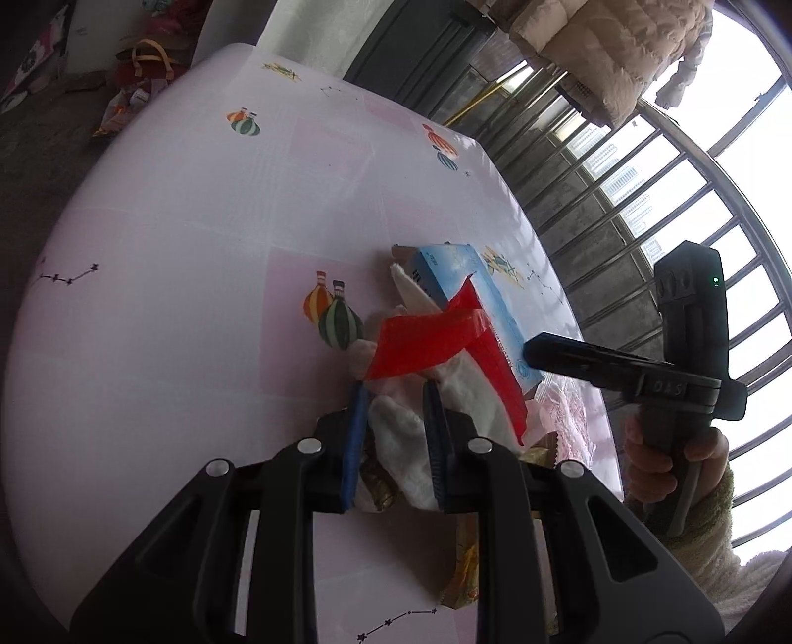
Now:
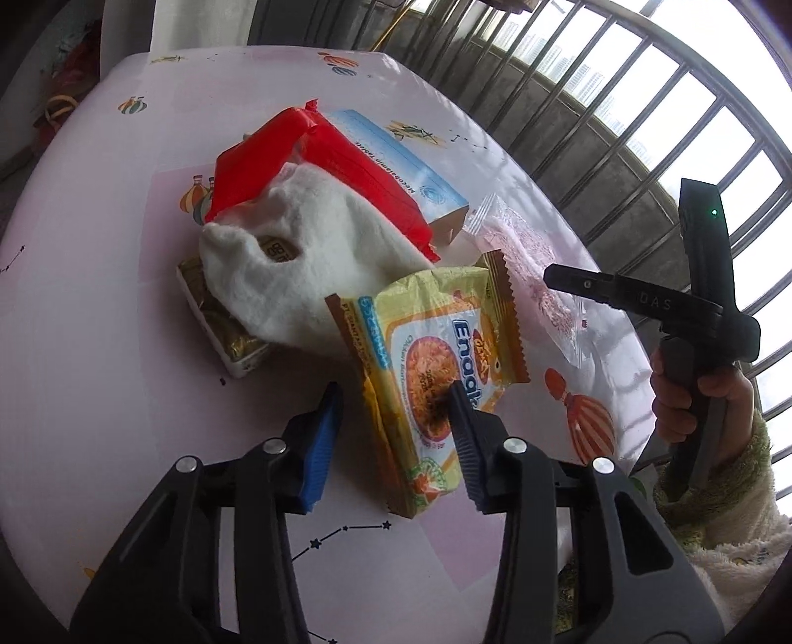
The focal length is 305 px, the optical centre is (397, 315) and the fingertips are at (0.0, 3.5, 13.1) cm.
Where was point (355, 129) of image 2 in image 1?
[474, 276]
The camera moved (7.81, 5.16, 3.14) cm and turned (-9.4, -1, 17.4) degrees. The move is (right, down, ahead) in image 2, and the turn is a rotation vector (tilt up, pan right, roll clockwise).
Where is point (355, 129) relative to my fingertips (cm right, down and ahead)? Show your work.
In image 1: (474, 276)
Lens distortion: too large to triangulate
Estimated depth ≈ 18.9 cm
Right of the camera ≈ -3.1 cm
Down from the camera ≈ -13.5 cm
Offset = (right, down, depth) − fingertips = (-3.1, -13.5, 18.9) − (0.0, 3.5, 13.1) = (-3.1, -17.0, 5.8) cm
If I closed now, would that point be between the fingertips? no
